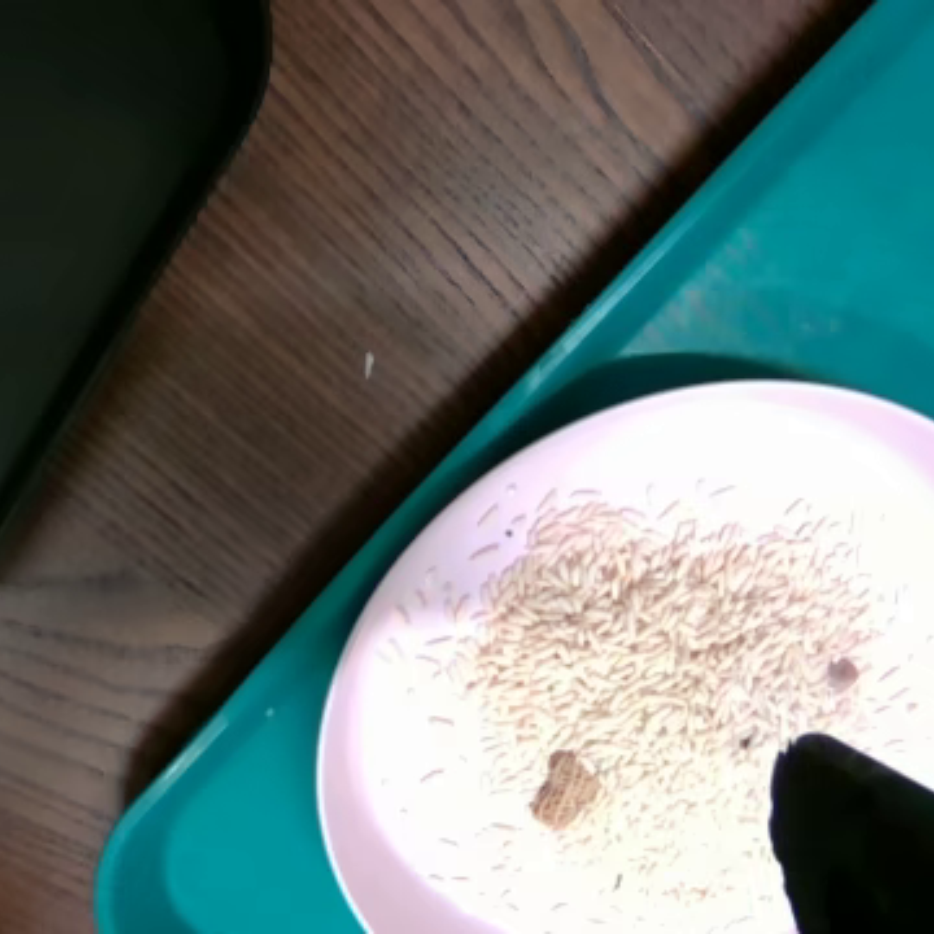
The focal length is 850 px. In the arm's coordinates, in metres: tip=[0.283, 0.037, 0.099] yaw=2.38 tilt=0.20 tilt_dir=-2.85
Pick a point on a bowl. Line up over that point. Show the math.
Bowl: pixel (774, 439)
Spot straight below the gripper: (330, 484)
Gap right in the image ~ 0.099 m
Gap up in the image ~ 0.014 m
Image right, in the arm's axes = (cos(yaw), sin(yaw)) = (cos(2.38), sin(2.38)) = (-0.724, 0.690)
Image up, in the arm's axes = (-sin(yaw), cos(yaw)) = (-0.690, -0.724)
Move = gap right * image right + gap up * image up = 0.099 * (-0.724, 0.690) + 0.014 * (-0.690, -0.724) = (-0.081, 0.058) m
Target = tip + move = (0.283, 0.037) + (-0.081, 0.058) = (0.202, 0.095) m
Length of the move = sqrt((-0.081)**2 + 0.058**2) = 0.100 m
Lined up before the move (within 0.02 m)? 0.100 >= 0.02, so no
